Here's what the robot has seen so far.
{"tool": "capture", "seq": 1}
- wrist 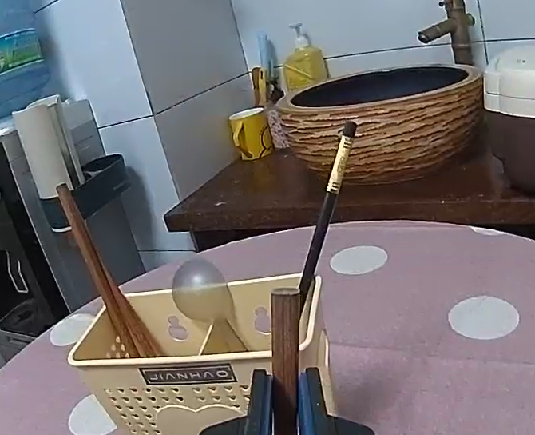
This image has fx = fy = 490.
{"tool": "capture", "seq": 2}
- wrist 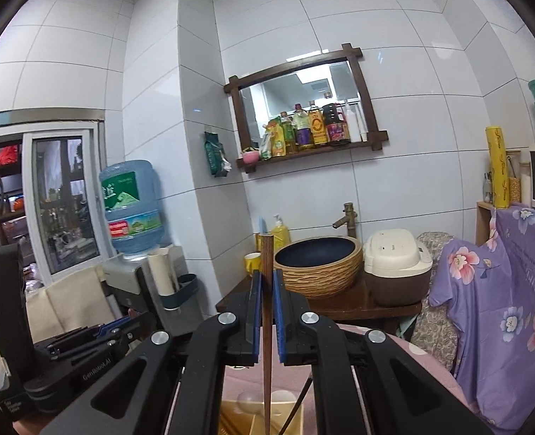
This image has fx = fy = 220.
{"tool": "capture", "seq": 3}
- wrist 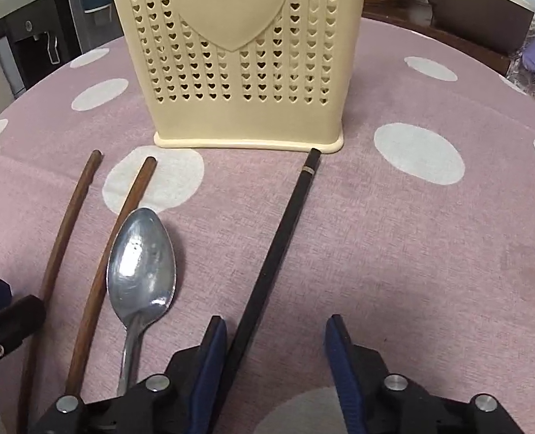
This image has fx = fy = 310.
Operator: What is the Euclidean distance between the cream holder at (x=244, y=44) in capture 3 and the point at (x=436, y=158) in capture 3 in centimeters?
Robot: ~14.8 cm
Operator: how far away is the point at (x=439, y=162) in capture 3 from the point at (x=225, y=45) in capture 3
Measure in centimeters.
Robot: ~15.9 cm
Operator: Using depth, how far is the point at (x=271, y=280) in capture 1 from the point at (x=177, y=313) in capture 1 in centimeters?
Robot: ~6.8 cm
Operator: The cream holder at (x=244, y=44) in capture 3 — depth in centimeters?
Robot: ~14.7 cm
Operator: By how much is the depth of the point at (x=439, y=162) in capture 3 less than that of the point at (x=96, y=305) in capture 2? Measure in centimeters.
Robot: 52.6 cm
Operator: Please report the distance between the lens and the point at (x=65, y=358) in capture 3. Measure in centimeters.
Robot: ~11.4 cm
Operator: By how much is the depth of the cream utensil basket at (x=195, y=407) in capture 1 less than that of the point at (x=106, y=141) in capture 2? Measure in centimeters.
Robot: 62.5 cm
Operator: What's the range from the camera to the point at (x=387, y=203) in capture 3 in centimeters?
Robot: ~16.9 cm
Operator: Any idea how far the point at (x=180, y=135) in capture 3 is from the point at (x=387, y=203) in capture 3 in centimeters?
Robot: ~14.1 cm
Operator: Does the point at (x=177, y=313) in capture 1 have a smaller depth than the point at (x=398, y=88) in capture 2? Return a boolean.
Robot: True
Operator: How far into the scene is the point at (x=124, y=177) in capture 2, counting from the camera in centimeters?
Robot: ~70.8 cm
